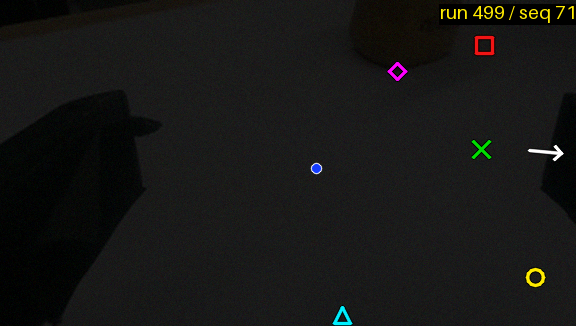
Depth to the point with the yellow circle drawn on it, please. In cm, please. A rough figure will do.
22cm
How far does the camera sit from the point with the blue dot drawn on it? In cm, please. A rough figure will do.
30cm
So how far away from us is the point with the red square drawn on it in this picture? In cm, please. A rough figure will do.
45cm
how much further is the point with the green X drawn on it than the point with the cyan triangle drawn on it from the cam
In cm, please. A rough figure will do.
10cm
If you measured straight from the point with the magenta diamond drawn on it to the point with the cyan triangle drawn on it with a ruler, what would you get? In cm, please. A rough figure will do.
27cm
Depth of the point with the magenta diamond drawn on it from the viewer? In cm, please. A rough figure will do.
41cm
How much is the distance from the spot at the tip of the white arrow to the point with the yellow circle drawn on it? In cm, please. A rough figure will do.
17cm
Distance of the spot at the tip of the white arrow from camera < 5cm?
no
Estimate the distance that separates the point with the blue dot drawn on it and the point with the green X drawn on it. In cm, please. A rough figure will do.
13cm
